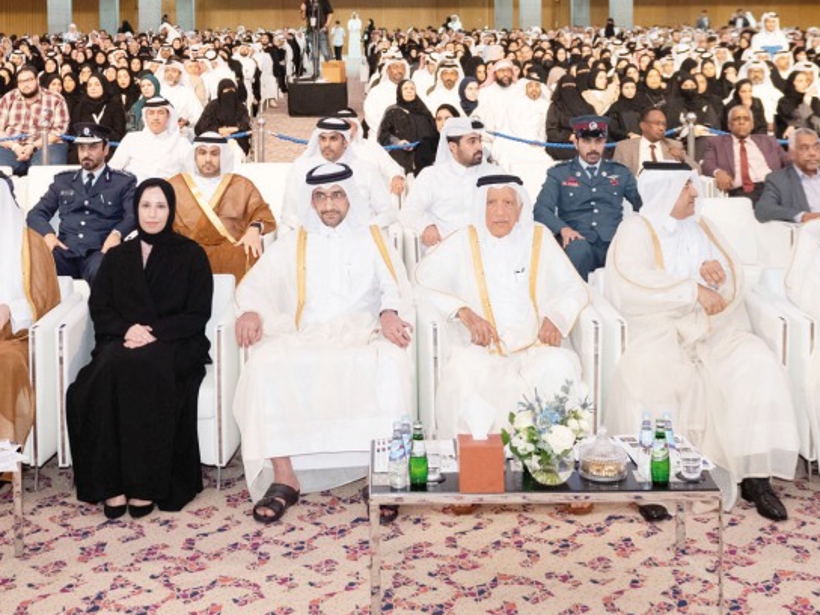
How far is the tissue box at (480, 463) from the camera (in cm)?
352.1
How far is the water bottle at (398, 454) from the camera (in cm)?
368.4
